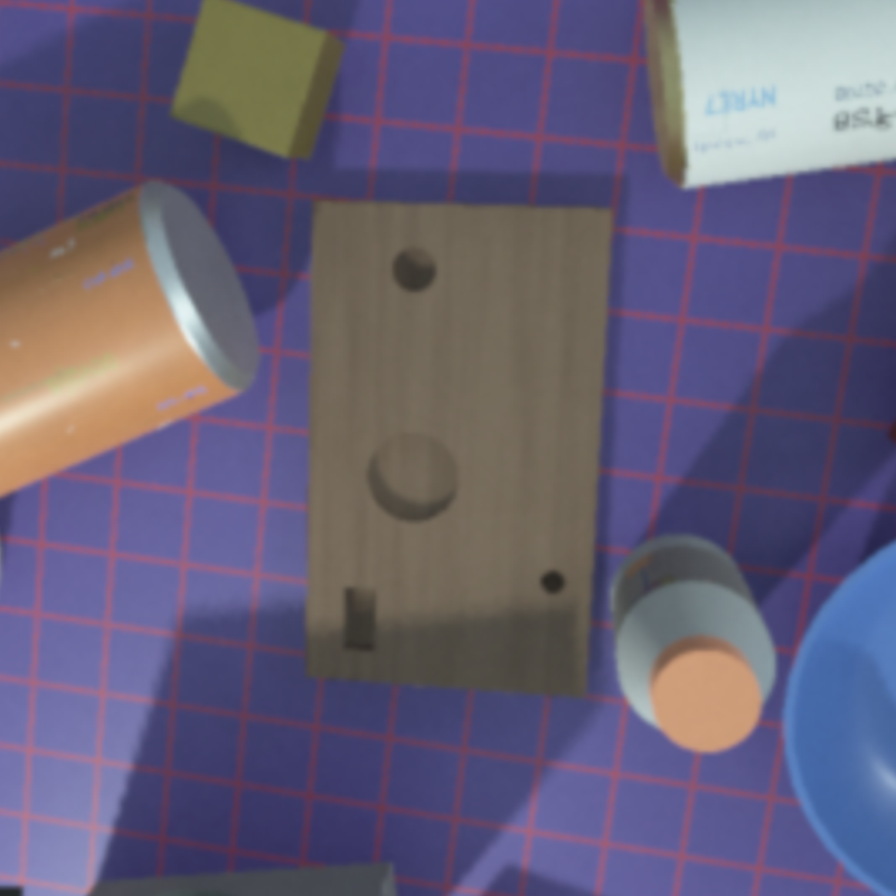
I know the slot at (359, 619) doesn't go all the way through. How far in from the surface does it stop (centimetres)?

roughly 0.7cm

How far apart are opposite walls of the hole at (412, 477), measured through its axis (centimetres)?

roughly 3.2cm

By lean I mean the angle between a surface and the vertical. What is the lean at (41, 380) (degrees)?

roughly 77°

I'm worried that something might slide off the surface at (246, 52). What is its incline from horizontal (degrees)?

roughly 0°

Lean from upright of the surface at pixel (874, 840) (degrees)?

roughly 35°

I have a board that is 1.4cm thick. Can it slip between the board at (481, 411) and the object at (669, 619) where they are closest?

no

